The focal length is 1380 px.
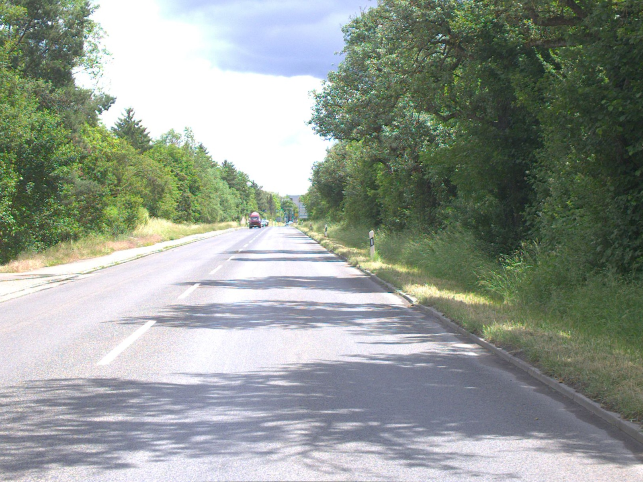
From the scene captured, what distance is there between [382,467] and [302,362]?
607 cm

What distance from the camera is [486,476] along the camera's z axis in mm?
8228

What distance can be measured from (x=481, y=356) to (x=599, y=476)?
23.5ft

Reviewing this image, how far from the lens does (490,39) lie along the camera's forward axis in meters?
30.1

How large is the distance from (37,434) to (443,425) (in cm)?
298

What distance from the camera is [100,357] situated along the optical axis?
1519 centimetres

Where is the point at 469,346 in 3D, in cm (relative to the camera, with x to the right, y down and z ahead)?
(178, 126, 1669)

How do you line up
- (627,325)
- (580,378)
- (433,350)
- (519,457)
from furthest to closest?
(627,325) > (433,350) > (580,378) > (519,457)

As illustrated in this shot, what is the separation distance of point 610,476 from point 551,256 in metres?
18.1

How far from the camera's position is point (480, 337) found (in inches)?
683

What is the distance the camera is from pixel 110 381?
42.4 feet

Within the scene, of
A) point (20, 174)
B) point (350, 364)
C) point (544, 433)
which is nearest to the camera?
point (544, 433)

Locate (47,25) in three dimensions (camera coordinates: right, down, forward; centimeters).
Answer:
(-1102, -861, 5514)

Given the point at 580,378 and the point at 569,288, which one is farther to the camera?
the point at 569,288

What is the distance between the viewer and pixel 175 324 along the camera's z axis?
65.0 feet

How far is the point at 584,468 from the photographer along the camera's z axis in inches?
332

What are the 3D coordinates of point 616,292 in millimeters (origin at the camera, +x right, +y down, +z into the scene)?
(4121, 718, 19346)

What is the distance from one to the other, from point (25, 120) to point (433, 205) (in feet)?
51.8

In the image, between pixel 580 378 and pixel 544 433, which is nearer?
pixel 544 433

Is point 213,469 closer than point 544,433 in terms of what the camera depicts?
Yes

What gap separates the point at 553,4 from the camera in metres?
22.5

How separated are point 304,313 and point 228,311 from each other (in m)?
1.54

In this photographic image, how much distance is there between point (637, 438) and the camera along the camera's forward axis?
9.62 metres
